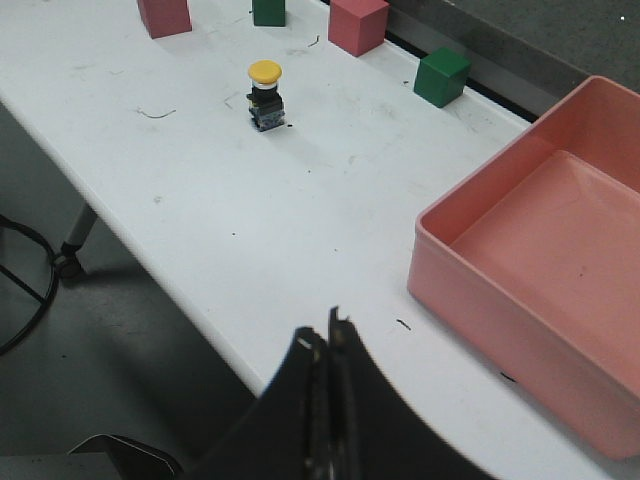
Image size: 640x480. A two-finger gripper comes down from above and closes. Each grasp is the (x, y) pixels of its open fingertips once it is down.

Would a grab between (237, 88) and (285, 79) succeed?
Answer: Yes

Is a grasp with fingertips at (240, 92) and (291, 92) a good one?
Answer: Yes

